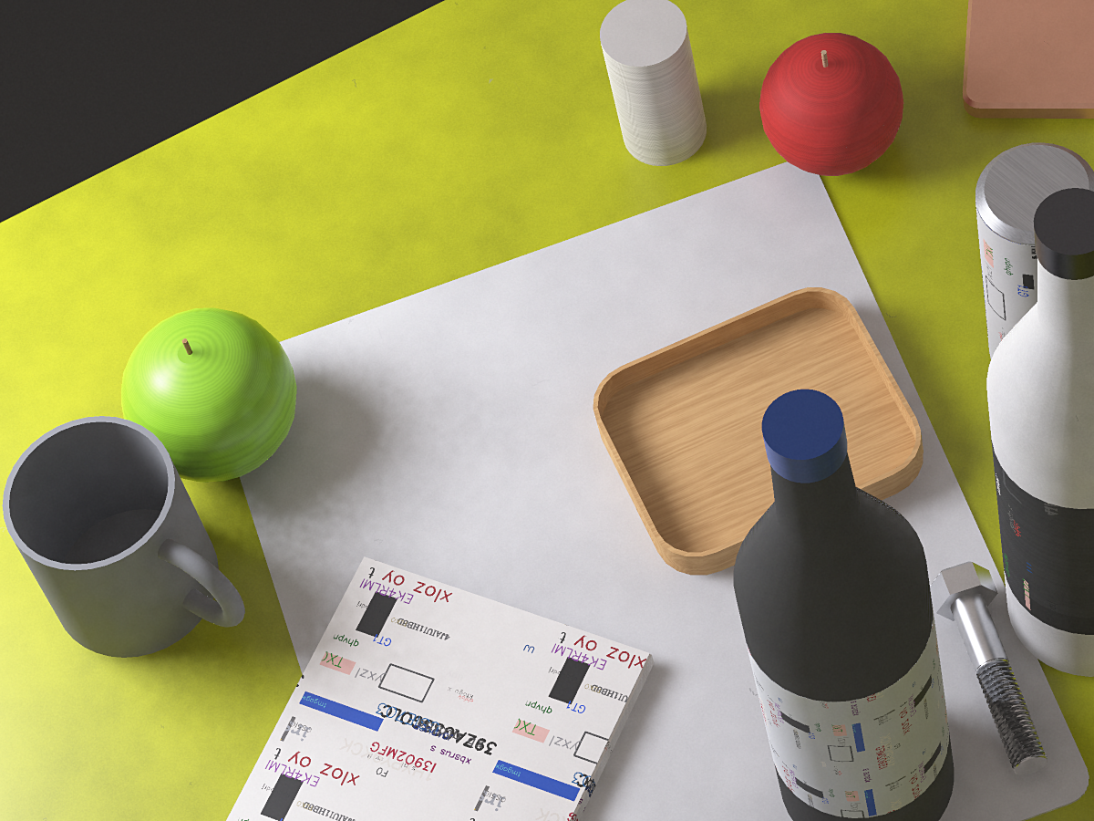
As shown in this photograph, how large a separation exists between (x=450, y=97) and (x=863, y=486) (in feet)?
1.050

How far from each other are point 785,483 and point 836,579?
0.060 m

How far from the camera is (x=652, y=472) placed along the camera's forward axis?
1653mm

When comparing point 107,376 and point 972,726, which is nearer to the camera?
point 972,726

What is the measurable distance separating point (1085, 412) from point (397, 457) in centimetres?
40.0

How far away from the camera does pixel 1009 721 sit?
1.543 meters

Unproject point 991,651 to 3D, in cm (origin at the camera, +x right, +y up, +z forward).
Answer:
(19.3, -10.5, 156.0)

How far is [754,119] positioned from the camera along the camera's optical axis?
1752mm

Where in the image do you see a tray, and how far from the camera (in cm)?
(717,406), 166.6 cm

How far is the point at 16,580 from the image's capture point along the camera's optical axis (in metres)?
1.681

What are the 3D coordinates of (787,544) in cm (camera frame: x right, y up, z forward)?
(9.1, -5.1, 135.9)

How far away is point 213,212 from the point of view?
177.3 centimetres

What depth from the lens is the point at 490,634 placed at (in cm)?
161.5

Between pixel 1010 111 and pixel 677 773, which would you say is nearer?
pixel 677 773

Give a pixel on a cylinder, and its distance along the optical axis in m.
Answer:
(654, 80), 1.687 m

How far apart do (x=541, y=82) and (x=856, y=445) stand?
0.270 m

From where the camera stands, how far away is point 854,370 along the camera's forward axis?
5.460 feet

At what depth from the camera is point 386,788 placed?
1.583 metres
